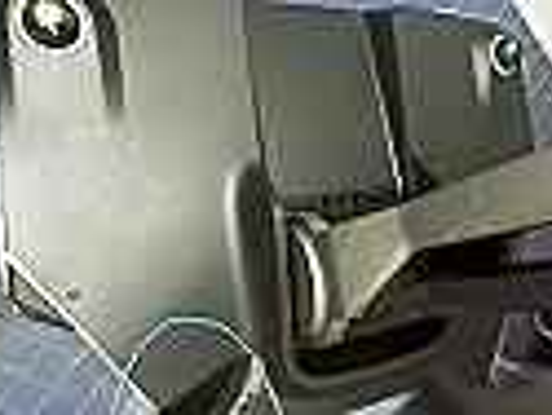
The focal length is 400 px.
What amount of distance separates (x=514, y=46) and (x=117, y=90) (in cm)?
48.6

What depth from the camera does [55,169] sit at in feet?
1.122

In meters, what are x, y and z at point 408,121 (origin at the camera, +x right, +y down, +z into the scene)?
(0.158, -0.103, 0.466)

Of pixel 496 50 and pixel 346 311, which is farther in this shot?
pixel 496 50

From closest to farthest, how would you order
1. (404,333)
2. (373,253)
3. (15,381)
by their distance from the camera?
(373,253)
(404,333)
(15,381)

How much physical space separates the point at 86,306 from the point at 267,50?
328 millimetres

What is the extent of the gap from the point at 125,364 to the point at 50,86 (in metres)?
0.243

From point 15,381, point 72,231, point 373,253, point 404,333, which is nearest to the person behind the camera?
point 373,253

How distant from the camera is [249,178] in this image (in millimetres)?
391

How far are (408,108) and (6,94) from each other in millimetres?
399

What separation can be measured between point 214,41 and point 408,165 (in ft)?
0.843

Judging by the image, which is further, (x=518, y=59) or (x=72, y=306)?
(x=518, y=59)

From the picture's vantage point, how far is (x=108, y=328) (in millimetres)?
340

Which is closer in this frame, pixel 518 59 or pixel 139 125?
pixel 139 125

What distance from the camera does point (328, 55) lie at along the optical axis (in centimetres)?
48.9

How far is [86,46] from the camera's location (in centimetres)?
35.3

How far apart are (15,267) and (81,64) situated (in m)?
0.177

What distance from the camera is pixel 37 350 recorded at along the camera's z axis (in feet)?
1.964

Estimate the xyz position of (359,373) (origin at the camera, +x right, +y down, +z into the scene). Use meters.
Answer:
(0.085, 0.167, 0.390)

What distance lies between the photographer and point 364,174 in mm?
472

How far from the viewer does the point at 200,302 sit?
369 mm

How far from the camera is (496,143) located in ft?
1.667

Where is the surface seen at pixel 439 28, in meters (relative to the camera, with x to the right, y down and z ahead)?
(0.208, -0.227, 0.496)
